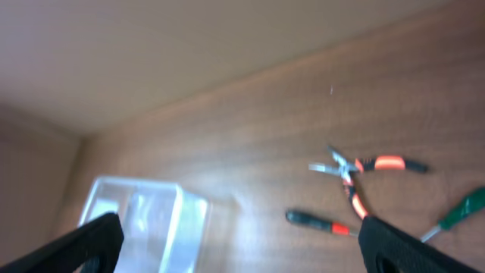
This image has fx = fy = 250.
The lateral offset of the green screwdriver from the gripper fingertips is 29 cm right.
The green screwdriver has a depth from the camera of 30 cm.
